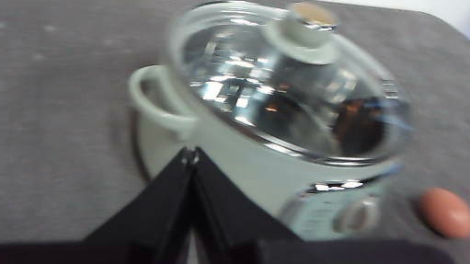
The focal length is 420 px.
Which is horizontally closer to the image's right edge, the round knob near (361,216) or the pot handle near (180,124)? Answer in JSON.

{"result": "the round knob"}

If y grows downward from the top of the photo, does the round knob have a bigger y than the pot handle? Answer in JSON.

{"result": "yes"}

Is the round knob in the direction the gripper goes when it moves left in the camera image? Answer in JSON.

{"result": "no"}

